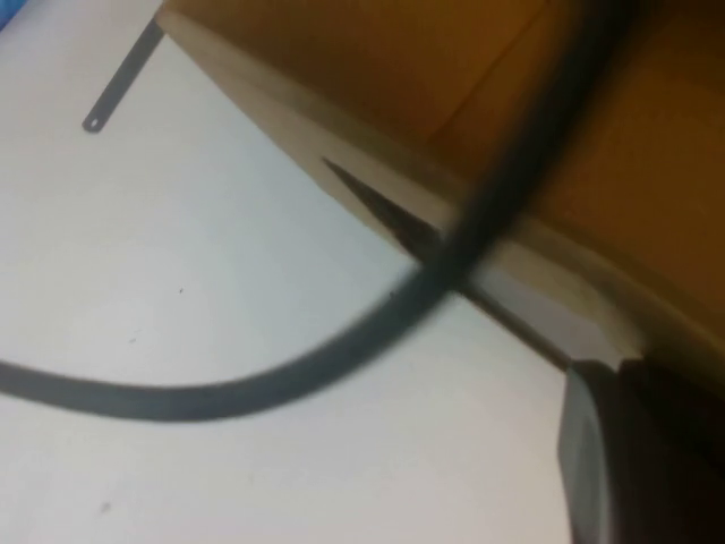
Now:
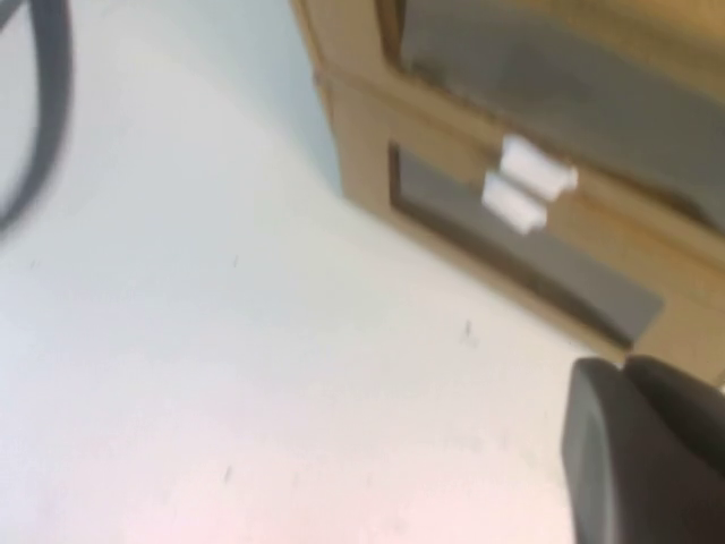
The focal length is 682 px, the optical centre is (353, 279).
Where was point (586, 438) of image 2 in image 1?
on the gripper
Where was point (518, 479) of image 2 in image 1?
out of view
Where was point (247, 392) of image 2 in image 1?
[403, 456]
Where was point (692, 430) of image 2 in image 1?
on the gripper
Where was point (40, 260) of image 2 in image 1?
[192, 281]
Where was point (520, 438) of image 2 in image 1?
out of view
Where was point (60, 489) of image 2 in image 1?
out of view
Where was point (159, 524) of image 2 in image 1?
out of view
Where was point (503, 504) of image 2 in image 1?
out of view
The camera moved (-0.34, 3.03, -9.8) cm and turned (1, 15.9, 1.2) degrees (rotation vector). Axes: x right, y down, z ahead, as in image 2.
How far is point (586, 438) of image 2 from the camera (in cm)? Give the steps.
Same point in image 1: it moves with the camera, so can't triangulate
Estimated depth ≈ 10.6 cm
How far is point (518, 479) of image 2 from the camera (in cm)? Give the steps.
Same point in image 1: out of view, so can't triangulate
Estimated depth ≈ 43.6 cm
